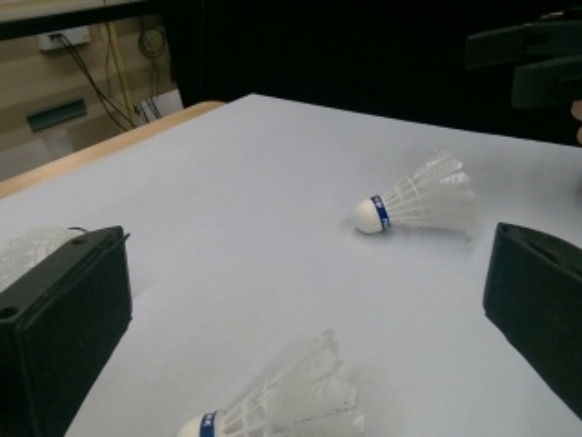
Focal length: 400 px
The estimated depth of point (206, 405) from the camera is 19.2 centimeters.
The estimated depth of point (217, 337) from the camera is 22.7 centimeters.
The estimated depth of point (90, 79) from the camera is 140.7 centimeters.
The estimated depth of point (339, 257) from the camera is 28.3 centimeters.
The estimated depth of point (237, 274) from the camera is 27.3 centimeters.
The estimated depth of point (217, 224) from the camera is 32.4 centimeters.
